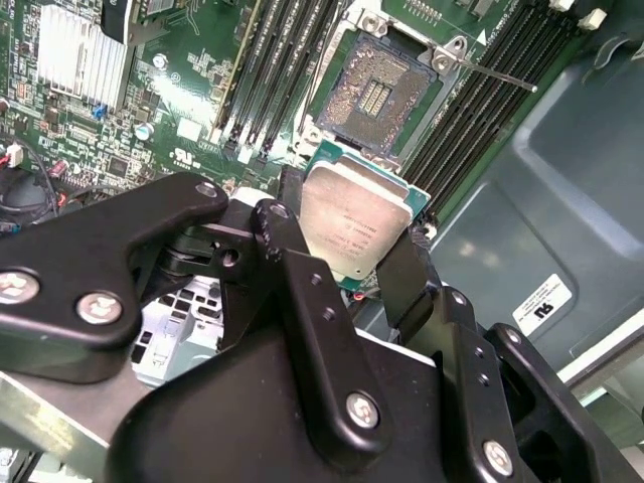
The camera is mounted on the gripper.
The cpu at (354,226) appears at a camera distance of 15 cm.
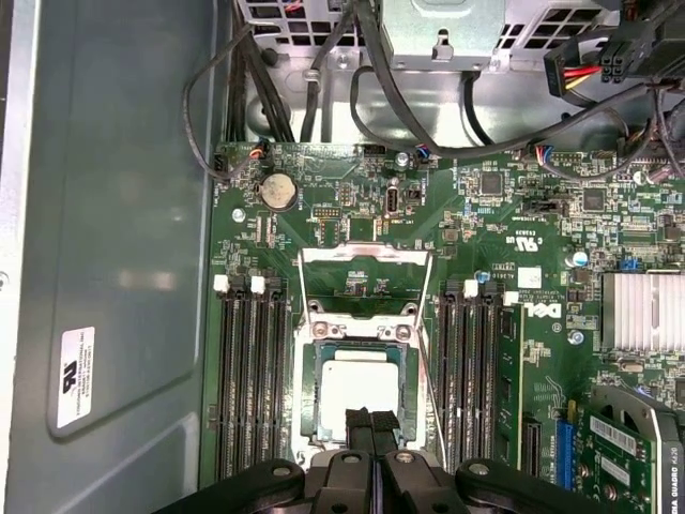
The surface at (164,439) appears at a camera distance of 21 cm.
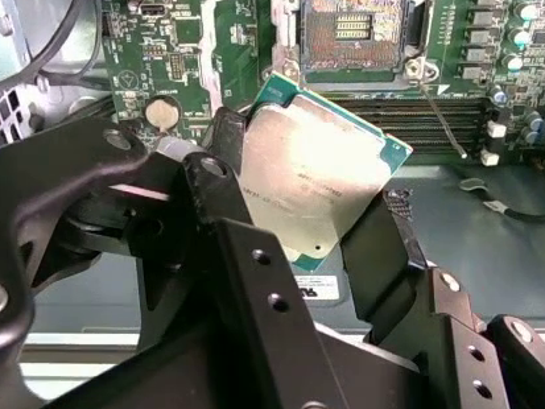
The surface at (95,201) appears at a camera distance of 10 cm.
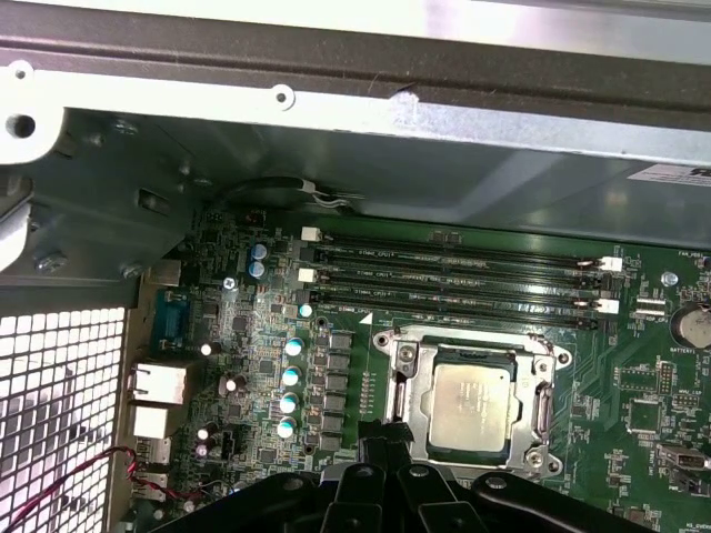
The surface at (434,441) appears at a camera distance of 22 cm.
